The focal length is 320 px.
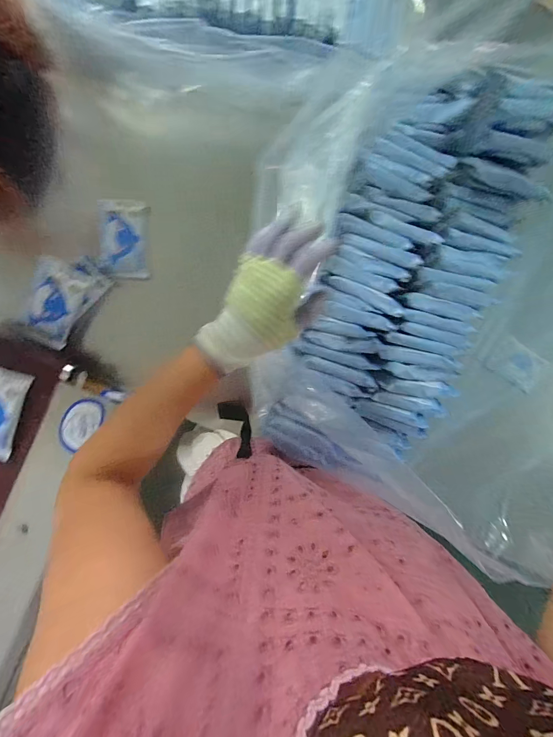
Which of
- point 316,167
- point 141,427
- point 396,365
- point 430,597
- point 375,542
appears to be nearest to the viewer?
point 430,597

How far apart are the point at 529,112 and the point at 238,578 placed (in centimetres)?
59.8

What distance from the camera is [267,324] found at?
30.9cm

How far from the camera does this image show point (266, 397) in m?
0.440

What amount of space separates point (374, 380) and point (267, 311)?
23.7cm

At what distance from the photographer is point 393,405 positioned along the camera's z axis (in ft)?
1.614

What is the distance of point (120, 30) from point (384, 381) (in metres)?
0.681

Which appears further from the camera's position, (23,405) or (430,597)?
(23,405)

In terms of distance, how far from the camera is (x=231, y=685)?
165 mm

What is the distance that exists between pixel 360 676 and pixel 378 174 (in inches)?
20.39

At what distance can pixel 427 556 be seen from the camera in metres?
0.281

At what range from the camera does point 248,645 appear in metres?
0.184

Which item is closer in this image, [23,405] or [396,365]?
[396,365]

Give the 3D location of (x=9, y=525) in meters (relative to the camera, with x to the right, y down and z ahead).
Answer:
(-0.462, 0.272, 0.552)

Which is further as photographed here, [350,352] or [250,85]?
[250,85]

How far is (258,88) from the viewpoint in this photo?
20.87 inches

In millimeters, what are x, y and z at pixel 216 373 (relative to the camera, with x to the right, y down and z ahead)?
(-63, 5, 332)

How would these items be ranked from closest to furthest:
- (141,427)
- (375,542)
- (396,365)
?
(375,542) → (141,427) → (396,365)

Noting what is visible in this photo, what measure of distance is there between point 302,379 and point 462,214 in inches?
13.18

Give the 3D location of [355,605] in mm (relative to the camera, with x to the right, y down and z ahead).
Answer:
(54, 161, 216)

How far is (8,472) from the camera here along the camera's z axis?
21.12 inches

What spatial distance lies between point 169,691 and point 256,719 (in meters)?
0.044

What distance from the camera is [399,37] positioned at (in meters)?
0.530
